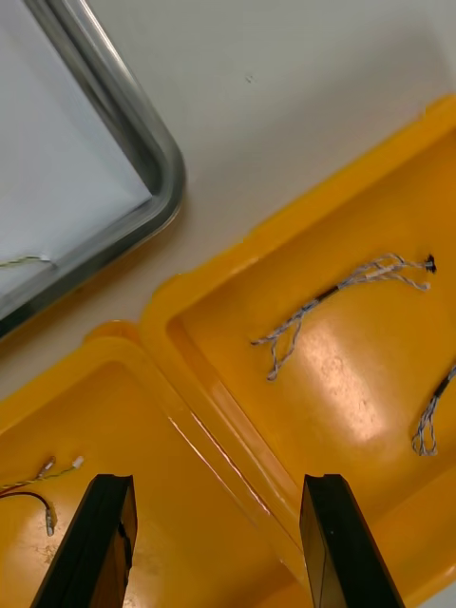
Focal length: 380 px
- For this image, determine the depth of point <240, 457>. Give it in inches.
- 9.8 inches.
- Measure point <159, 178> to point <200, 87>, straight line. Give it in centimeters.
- 7.0 centimeters.
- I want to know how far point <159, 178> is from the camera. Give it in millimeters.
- 251 millimeters.
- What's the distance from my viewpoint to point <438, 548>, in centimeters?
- 33.2 centimeters.
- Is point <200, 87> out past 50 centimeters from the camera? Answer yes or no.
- No.
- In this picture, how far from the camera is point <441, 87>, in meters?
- 0.288 meters.
